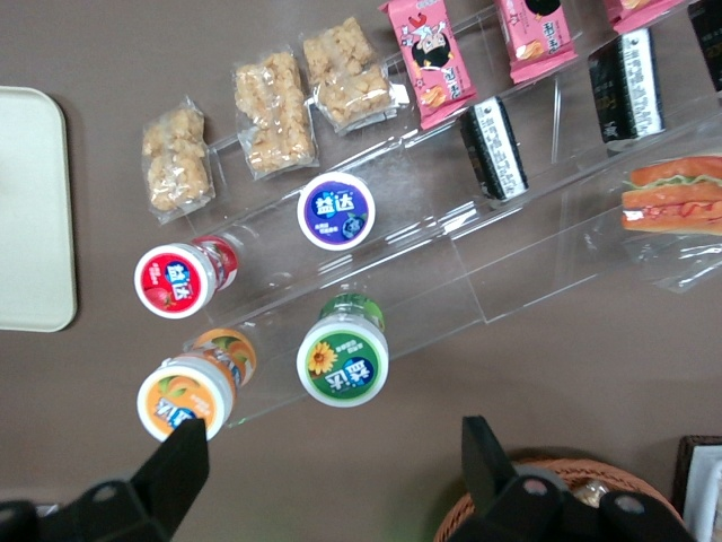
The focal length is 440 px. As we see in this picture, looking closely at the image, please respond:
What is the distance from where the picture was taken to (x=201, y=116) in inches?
17.58

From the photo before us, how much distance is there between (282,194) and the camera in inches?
18.40

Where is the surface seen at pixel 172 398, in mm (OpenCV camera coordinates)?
(-119, 77, 265)

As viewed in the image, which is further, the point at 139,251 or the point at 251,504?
the point at 251,504

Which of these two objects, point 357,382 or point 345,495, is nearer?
point 357,382

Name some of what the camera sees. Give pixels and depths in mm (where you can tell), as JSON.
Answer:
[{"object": "clear stepped rack", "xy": [474, 243]}, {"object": "green gum", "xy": [344, 359], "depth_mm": 257}]

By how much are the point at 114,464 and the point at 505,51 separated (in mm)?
653

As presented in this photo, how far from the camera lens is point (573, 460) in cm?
47.6

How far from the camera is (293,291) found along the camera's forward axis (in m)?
0.488

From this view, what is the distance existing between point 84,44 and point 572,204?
542 millimetres

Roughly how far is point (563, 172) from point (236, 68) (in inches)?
14.10

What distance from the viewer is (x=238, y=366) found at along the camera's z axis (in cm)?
31.2

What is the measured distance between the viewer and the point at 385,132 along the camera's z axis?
450 millimetres

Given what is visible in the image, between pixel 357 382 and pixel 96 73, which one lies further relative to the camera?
pixel 96 73

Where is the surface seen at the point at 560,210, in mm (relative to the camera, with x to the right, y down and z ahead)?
(207, -65, 462)

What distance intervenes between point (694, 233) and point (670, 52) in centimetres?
26.3

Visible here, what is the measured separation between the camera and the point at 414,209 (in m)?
0.467

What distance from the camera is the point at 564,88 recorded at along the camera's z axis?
1.449 ft
